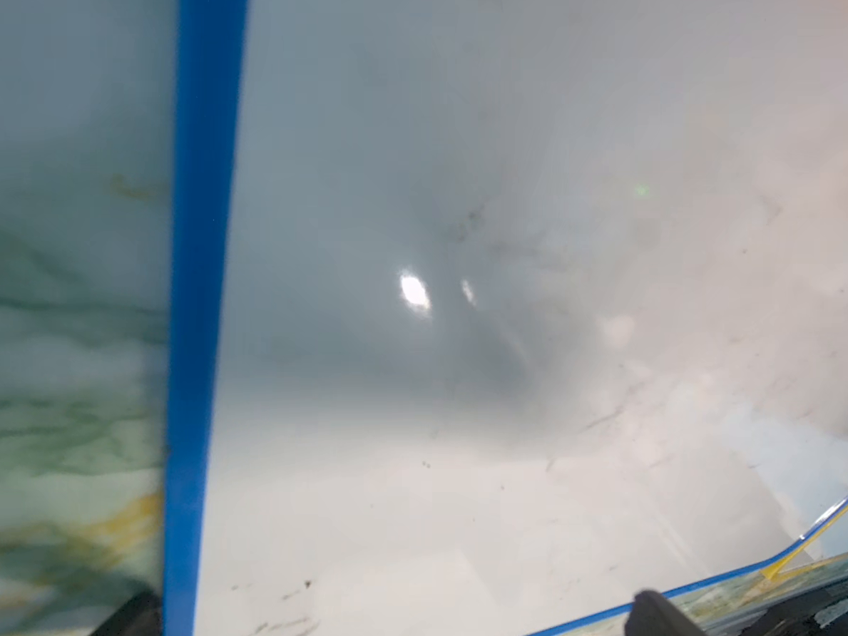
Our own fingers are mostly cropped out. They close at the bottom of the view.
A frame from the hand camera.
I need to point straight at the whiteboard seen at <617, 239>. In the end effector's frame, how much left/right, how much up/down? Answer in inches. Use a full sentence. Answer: The alignment correction needed for the whiteboard seen at <617, 239> in the tool frame is 1.5 inches to the right and 2.7 inches up.
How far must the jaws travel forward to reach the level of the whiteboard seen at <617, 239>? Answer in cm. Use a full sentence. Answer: The axial distance from the jaws to the whiteboard seen at <617, 239> is 1.6 centimetres.
